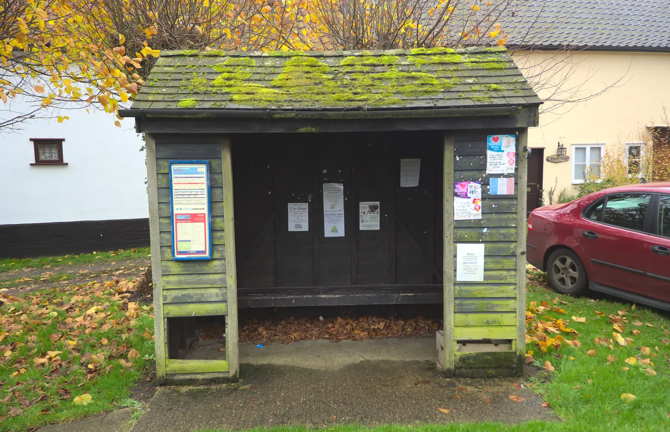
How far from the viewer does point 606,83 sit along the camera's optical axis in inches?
521

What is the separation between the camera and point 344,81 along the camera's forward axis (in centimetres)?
423

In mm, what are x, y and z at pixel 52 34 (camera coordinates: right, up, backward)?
(-4213, 2704, -6156)

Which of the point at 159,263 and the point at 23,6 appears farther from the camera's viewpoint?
the point at 23,6

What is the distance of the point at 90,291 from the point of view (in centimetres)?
720

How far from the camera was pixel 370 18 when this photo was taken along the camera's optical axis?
26.2 feet

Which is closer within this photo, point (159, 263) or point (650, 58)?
point (159, 263)

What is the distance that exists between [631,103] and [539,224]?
9821mm

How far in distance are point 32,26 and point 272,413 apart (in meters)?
6.81

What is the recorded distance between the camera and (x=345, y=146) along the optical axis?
17.2ft

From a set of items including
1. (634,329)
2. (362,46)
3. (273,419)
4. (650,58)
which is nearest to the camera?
(273,419)

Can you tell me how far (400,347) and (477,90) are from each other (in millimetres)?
2972

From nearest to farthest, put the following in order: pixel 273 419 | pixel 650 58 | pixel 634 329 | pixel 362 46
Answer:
pixel 273 419 → pixel 634 329 → pixel 362 46 → pixel 650 58

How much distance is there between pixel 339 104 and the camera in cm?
387

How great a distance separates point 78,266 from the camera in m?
9.77

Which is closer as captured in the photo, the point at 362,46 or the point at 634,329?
the point at 634,329

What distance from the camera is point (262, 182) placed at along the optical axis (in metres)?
5.26

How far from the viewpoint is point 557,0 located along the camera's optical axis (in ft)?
48.1

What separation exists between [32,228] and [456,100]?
441 inches

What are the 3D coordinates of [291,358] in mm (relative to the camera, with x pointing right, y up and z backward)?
(-492, -1599, -4648)

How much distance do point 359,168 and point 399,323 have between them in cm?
213

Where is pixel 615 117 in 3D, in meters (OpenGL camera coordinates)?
(9.03, 3.16, -13.32)

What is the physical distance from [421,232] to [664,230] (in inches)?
115
